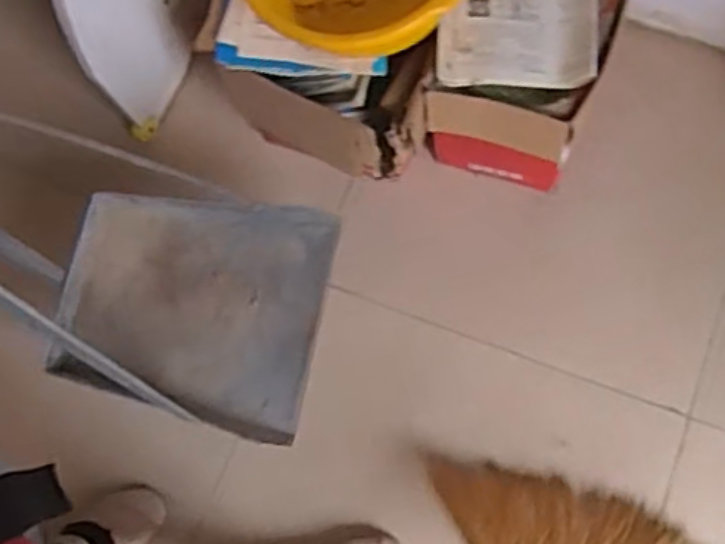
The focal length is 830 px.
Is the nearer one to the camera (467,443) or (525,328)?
(467,443)

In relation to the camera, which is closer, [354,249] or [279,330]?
[279,330]

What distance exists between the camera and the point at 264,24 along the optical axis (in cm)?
112.6

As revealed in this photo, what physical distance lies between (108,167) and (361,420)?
591 millimetres

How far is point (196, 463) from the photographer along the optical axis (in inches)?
51.64

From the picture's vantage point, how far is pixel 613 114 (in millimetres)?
1275

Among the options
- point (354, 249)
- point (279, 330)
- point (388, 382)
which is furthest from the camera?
point (354, 249)

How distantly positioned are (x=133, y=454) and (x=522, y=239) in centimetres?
68.5

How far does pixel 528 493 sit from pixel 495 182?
0.490 m

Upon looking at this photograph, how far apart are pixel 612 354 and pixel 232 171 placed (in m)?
0.696

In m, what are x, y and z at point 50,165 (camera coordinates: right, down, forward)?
(-0.497, -0.174, 1.448)

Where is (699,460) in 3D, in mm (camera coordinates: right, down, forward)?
(492, 277, 1150)

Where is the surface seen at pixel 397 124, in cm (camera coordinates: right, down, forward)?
(5.1, -20.3, 114.2)

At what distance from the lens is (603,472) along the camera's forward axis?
1175 mm

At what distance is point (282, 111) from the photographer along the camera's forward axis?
3.903ft

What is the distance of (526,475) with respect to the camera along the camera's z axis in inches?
46.39

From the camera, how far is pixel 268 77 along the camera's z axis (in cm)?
117.3

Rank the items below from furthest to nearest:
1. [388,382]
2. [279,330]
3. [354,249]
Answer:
[354,249]
[388,382]
[279,330]

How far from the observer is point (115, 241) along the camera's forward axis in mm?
1151

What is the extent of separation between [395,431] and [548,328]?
0.301 meters

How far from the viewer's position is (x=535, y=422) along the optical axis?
1.198 m

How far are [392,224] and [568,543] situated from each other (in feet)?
1.962
